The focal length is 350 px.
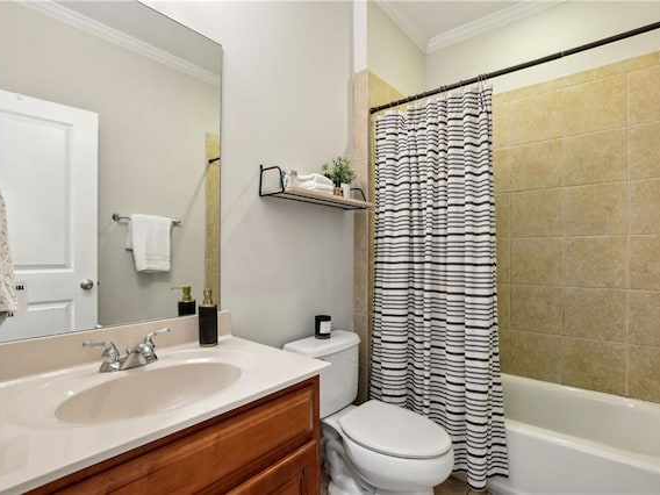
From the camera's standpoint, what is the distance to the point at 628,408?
68.6 inches

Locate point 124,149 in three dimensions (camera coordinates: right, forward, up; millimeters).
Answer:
(-691, 1213, 332)

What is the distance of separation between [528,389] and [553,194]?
117 cm

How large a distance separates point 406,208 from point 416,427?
40.6 inches

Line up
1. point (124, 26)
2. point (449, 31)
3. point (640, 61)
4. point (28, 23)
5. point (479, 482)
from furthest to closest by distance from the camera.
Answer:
point (449, 31) > point (640, 61) > point (479, 482) > point (124, 26) > point (28, 23)

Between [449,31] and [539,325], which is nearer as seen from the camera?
[539,325]

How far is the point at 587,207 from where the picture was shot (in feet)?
6.40

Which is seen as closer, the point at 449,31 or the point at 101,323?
the point at 101,323

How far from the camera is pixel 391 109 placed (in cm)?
212

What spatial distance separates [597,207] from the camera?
1919 millimetres

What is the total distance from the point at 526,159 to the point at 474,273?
1.07m

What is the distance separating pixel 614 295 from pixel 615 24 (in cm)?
154

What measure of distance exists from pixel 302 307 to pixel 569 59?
7.04 ft

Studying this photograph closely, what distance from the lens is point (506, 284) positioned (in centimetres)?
222

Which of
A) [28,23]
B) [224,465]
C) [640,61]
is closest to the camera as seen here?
[224,465]

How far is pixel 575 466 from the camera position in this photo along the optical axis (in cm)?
139

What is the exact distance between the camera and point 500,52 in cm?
235

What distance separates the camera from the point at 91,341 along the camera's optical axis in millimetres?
1103

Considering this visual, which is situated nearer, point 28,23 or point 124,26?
point 28,23

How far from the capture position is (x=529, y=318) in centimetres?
214

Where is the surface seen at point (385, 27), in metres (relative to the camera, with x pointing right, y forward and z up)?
(0.37, 2.29, 1.45)

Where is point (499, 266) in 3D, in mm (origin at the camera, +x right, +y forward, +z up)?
(1109, 2257, -126)

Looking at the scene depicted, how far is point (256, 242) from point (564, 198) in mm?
1794
